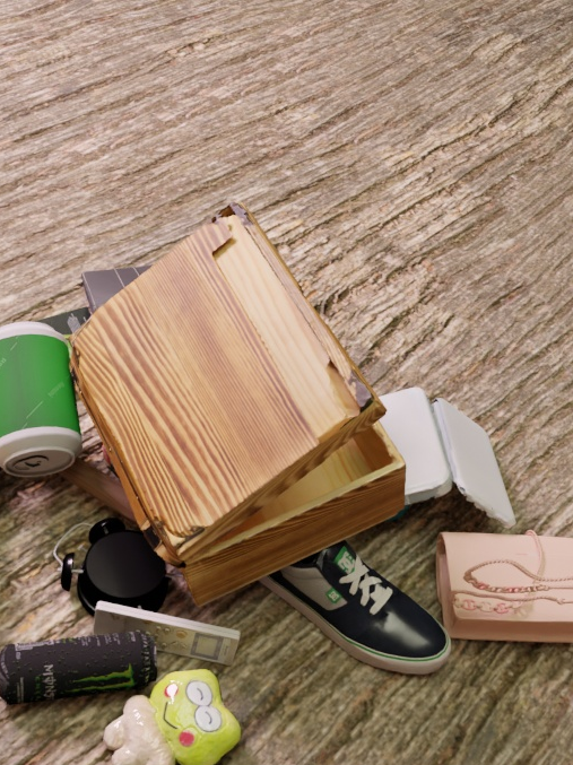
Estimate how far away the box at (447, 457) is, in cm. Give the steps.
Edge pixels: (382, 397), (513, 525)
Physical size ≈ 20.7 cm
Size in pixels = sqrt((513 - 382)^2 + (525 - 397)^2) = 183 px
Focal length ≈ 1040 px
Depth = focal length * physical size / size in pixels = 1040 * 20.7 / 183 = 117.6 cm
